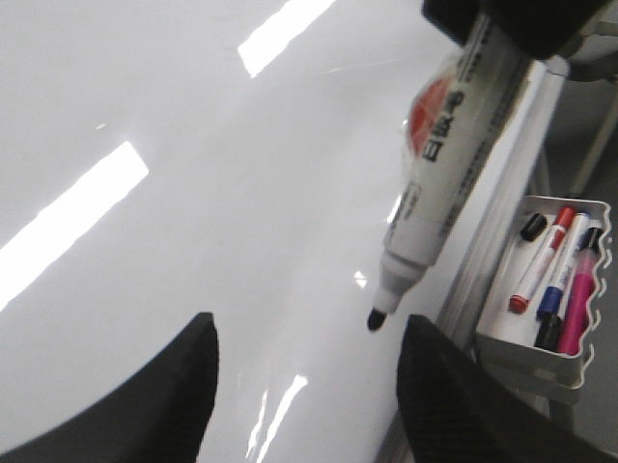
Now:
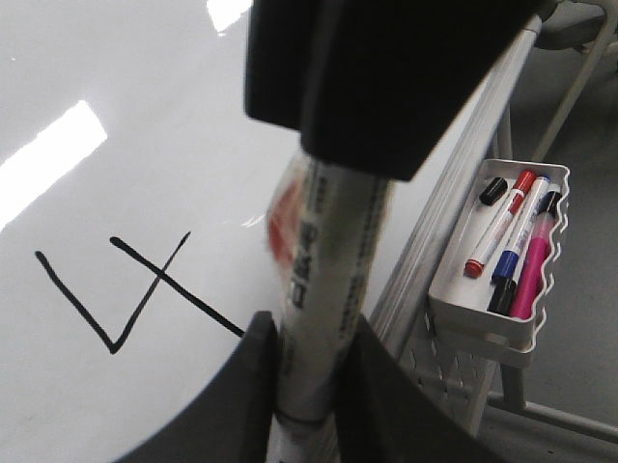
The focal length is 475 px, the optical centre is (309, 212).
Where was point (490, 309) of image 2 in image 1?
[536, 344]
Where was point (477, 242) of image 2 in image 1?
[520, 278]
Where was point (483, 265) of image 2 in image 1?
[527, 301]
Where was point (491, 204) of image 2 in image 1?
[532, 240]
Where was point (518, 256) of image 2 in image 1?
[562, 291]
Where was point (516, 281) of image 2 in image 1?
[561, 316]
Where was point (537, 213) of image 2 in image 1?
[579, 249]
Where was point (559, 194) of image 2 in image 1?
[601, 230]
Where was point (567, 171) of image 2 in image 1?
[607, 207]
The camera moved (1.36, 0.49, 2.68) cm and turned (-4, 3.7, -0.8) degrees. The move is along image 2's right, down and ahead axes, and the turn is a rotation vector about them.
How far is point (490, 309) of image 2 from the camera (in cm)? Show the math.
In image 1: (536, 344)
Lens distortion: small
Corrected for the turn = (536, 344) rotated by (4, -3.7, 0.8) degrees = (494, 309)
Shift in x = 494 - 490 = 4 px, too small to triangulate
Estimated depth ≈ 40.6 cm
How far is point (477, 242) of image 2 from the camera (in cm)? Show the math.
In image 1: (520, 278)
Lens distortion: small
Corrected for the turn = (520, 278) rotated by (4, -3.7, 0.8) degrees = (482, 246)
Shift in x = 482 - 477 = 5 px, too small to triangulate
Estimated depth ≈ 47.6 cm
